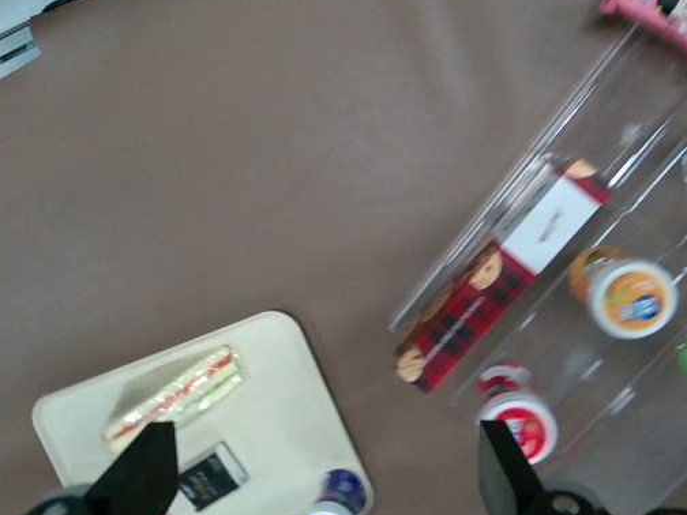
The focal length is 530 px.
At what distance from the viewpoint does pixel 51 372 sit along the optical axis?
67.1cm

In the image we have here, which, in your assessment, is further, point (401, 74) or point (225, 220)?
point (225, 220)

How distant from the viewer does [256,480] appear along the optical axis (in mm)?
638

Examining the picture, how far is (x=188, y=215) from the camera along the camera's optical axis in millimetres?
600

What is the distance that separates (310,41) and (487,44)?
18.1 cm

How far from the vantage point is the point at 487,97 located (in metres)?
0.517

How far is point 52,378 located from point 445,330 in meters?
0.509

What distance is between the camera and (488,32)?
507 millimetres

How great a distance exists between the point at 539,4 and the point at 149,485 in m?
0.531

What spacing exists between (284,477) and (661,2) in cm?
61.7

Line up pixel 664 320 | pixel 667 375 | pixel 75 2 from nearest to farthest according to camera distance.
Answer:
1. pixel 664 320
2. pixel 667 375
3. pixel 75 2

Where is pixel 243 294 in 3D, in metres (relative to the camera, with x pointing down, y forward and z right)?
(0.042, 0.603, -0.113)

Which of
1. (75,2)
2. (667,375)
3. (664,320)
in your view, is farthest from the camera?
(75,2)

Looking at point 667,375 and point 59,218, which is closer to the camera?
point 667,375

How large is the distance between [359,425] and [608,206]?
1.174ft

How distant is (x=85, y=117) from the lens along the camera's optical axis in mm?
605

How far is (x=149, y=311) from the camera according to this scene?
0.630 meters

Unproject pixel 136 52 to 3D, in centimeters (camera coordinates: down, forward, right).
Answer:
(-22.6, 58.0, -22.7)

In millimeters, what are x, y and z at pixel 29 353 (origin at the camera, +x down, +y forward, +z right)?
(120, 672, -393)

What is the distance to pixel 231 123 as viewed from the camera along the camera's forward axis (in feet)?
1.879

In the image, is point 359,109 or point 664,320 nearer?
point 664,320

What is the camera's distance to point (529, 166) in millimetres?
520

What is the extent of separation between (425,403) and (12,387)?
1.714 ft
